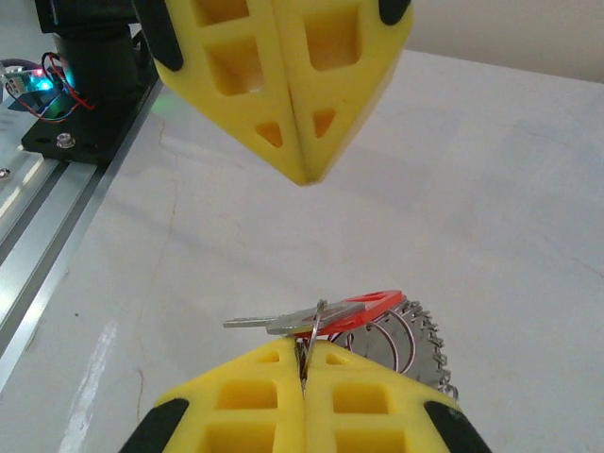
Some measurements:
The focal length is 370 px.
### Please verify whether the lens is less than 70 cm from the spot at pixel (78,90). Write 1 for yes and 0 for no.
1

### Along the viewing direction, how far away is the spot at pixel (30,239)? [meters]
0.249 m.

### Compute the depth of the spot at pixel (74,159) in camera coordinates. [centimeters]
29.8 cm.

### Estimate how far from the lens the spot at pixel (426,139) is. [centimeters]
40.4 cm.

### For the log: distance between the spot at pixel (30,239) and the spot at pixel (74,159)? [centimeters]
8.0 cm.

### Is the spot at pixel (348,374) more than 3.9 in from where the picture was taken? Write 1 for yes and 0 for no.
0

